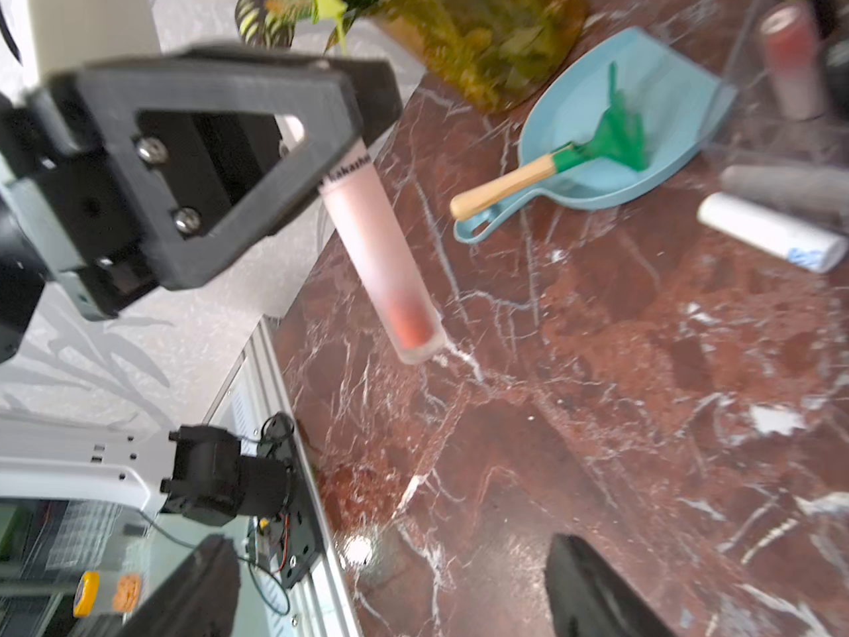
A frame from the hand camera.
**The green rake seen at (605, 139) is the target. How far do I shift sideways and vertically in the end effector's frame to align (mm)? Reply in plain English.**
In the gripper frame, pointing the fingers straight at the green rake seen at (605, 139) calls for a shift of 166 mm right and 35 mm up.

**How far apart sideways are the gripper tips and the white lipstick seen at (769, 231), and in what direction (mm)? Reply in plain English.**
The lateral move that lines the hand up with the white lipstick seen at (769, 231) is 206 mm right.

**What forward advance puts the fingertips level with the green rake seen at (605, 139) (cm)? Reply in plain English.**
For the fingertips to be even with the green rake seen at (605, 139), the arm must advance 30.3 cm.

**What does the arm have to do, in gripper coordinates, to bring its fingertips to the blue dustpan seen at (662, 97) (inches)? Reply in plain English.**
Using the gripper's own axes, the move from the fingertips to the blue dustpan seen at (662, 97) is 8.0 in right, 2.5 in up and 11.9 in forward.

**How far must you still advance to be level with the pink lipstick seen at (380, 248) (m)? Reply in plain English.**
Projected onto the approach axis, the distance from the fingertips to the pink lipstick seen at (380, 248) comes to 0.069 m.

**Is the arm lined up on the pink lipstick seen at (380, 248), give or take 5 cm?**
yes

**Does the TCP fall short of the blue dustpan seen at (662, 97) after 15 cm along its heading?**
yes

